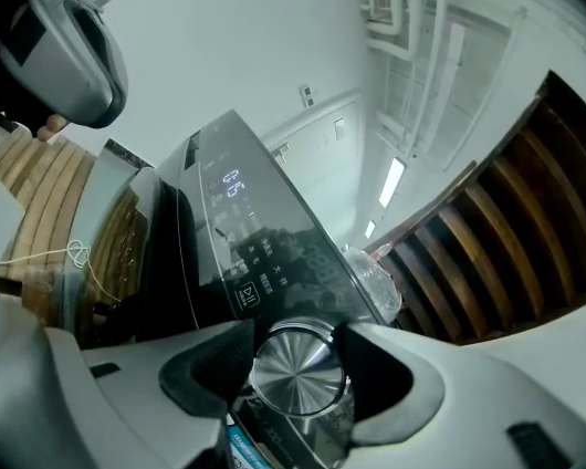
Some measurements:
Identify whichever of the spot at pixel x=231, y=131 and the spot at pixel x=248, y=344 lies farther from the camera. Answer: the spot at pixel x=231, y=131
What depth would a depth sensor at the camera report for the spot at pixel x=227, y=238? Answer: 14.3 centimeters
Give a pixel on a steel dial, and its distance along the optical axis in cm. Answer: x=297, y=374, 7.6 centimeters
